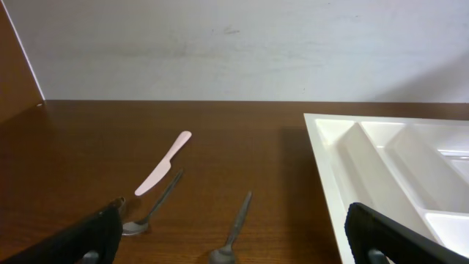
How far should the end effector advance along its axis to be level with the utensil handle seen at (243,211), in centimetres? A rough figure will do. That'd be 16 cm.
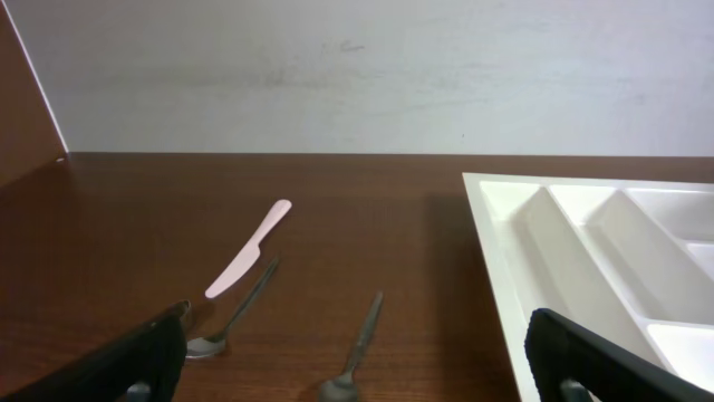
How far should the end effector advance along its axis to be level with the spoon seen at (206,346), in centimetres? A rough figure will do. That'd be 13 cm.
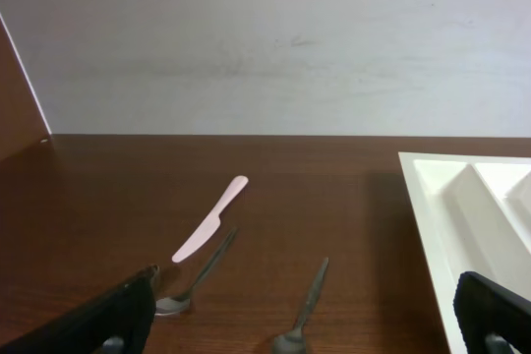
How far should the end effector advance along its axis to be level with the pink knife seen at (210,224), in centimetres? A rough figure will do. That'd be 25 cm.
